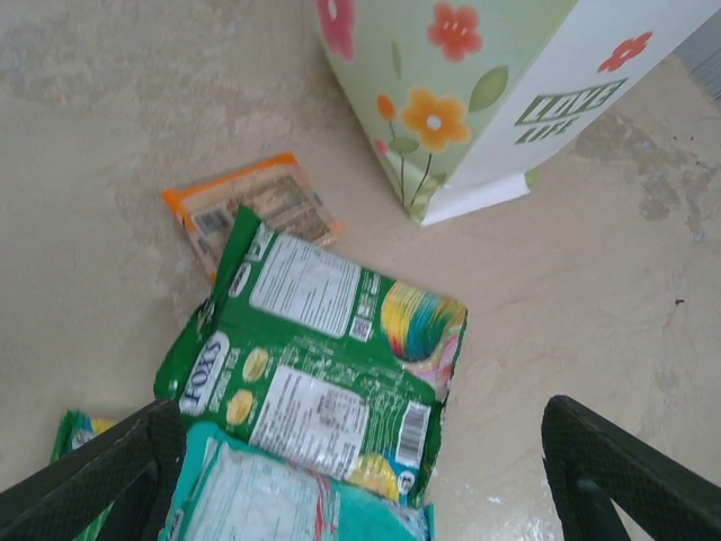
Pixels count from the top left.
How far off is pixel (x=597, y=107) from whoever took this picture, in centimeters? It's roughly 27.4 centimeters from the lens.
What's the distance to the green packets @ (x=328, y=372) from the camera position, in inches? Estimated at 10.0 inches.
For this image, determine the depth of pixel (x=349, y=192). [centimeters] 33.2 centimeters from the camera.
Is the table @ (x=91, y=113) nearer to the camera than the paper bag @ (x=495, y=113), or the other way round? The paper bag is in front.
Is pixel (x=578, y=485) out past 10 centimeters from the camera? No.
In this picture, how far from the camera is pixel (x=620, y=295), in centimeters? It's roughly 36.2 centimeters from the lens.
